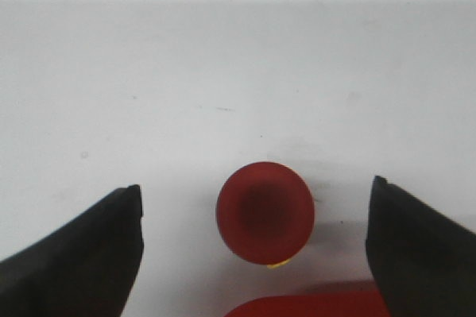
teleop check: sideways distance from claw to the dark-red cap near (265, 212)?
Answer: Right 0.5 cm
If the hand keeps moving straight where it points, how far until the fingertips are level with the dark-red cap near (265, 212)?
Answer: 2.6 cm
